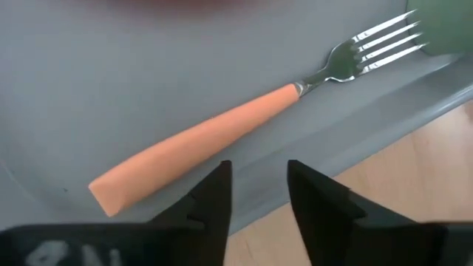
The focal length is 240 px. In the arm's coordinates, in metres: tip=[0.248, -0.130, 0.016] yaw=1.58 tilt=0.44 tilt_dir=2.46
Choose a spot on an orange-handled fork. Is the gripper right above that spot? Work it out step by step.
Orange-handled fork: pixel (214, 137)
Going straight down, the gripper lands at: (242, 165)
Gap right in the image ≈ -0.018 m
Gap up in the image ≈ 0.017 m
Image right, in the arm's axes = (cos(yaw), sin(yaw)) = (cos(1.58), sin(1.58)) = (-0.009, 1.000)
Image up, in the arm's axes = (-sin(yaw), cos(yaw)) = (-1.000, -0.009)
Move = gap right * image right + gap up * image up = -0.018 * (-0.009, 1.000) + 0.017 * (-1.000, -0.009) = (-0.017, -0.018) m
Target = tip + move = (0.248, -0.130) + (-0.017, -0.018) = (0.231, -0.148) m
Length of the move = sqrt((-0.017)^2 + (-0.018)^2) = 0.025 m
Lined up (within 0.02 m)? 0.025 >= 0.02, so no
